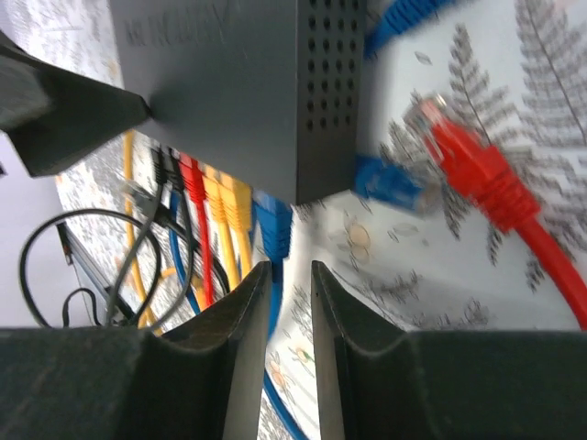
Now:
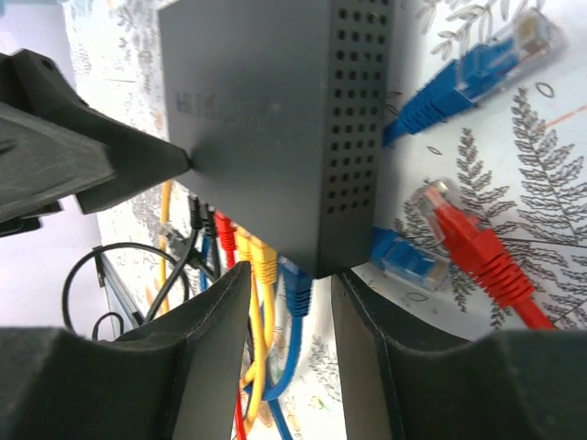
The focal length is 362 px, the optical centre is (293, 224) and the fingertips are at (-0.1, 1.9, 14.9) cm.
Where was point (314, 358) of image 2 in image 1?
[296, 309]
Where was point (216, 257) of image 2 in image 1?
[186, 212]
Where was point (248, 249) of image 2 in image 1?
[218, 194]
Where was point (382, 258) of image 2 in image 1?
[366, 186]
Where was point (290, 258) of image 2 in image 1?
[265, 191]
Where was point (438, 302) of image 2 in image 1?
[429, 232]
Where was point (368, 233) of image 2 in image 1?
[351, 157]
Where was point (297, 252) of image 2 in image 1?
[273, 180]
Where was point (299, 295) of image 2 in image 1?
[277, 235]
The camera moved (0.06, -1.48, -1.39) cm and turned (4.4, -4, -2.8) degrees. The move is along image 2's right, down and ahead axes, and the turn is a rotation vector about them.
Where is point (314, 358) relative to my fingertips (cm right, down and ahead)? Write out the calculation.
Match in image 1: (296, 309)
Lens distortion: small
Corrected for the turn = (296, 309) rotated by (-4.4, 4, 2.8) degrees = (317, 340)
Parallax in y = 340 - 358 = -18 px
Pixels from centre = 340 - 224 = 116 px
Depth = (focal length * move down - pixels from centre * move ahead) / parallax = (362 * (-1.48) - 116 * (-1.39)) / (-18) = (-535.76 - (-161.24)) / (-18) = -374.52 / (-18) = 20.8 cm
Right of the camera = (x - centre x) * depth / focal length = (314 - 293) * 20.8 / 362 = 1.2 cm
Down from the camera = (y - centre y) * depth / focal length = (358 - 224) * 20.8 / 362 = 7.7 cm
Offset = (right, down, depth) - fingertips = (1.2, 7.7, 20.8) - (-0.1, 1.9, 14.9) = (1.3, 5.8, 5.9) cm
Between the fingers? no
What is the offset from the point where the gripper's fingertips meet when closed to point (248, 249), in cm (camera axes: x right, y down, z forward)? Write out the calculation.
Match in image 1: (218, 194)
Lens distortion: small
Corrected for the turn = (218, 194) rotated by (-4.4, 4, 2.8) degrees = (245, 219)
Parallax in y = 219 - 249 = -30 px
Pixels from centre = 219 - 224 = -5 px
Depth = (focal length * move down - pixels from centre * move ahead) / parallax = (362 * (-1.48) - (-5) * (-1.39)) / (-30) = (-535.76 - 6.95) / (-30) = -542.71 / (-30) = 18.1 cm
Right of the camera = (x - centre x) * depth / focal length = (248 - 293) * 18.1 / 362 = -2.3 cm
Down from the camera = (y - centre y) * depth / focal length = (249 - 224) * 18.1 / 362 = 1.3 cm
Offset = (right, down, depth) - fingertips = (-2.3, 1.3, 18.1) - (-0.1, 1.9, 14.9) = (-2.2, -0.6, 3.2) cm
Between the fingers? no
